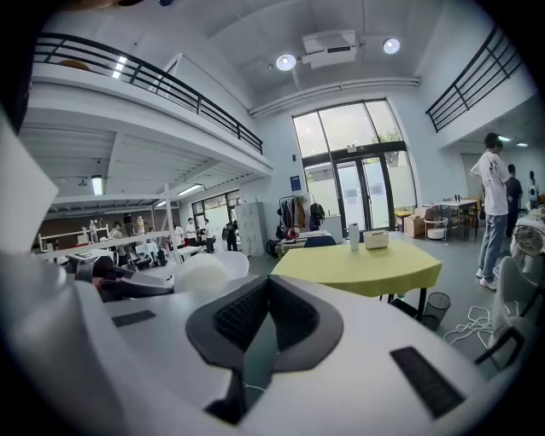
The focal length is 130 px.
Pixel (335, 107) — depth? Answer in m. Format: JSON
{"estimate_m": 3.4}

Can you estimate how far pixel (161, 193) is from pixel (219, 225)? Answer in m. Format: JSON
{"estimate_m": 2.7}

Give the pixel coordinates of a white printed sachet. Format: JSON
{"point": null}

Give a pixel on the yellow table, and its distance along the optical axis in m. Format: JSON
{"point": [366, 265], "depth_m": 0.7}

